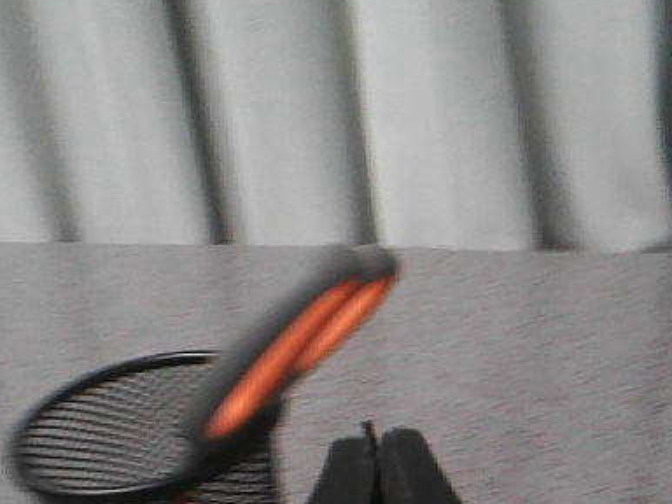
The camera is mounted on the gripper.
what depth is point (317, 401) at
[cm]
About 47.5 centimetres
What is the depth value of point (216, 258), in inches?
About 28.3 inches
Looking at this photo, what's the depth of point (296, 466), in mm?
About 418 millimetres
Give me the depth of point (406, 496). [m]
About 0.092 metres
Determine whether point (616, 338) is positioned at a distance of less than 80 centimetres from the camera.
Yes
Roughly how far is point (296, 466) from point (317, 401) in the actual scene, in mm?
About 61 millimetres
